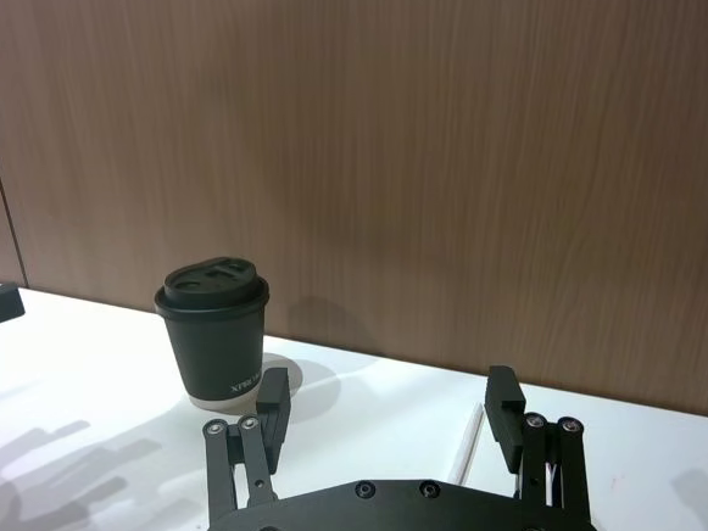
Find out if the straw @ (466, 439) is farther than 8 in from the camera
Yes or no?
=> Yes.
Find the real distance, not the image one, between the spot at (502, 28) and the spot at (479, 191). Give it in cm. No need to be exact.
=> Estimated: 12 cm.
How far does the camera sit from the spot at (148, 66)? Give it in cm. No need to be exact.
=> Approximately 46 cm.
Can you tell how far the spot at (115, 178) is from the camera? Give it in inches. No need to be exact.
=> Somewhere near 21 in.
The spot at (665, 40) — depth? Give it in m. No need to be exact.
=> Around 0.32 m.
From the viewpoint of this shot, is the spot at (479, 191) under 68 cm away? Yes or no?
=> Yes.
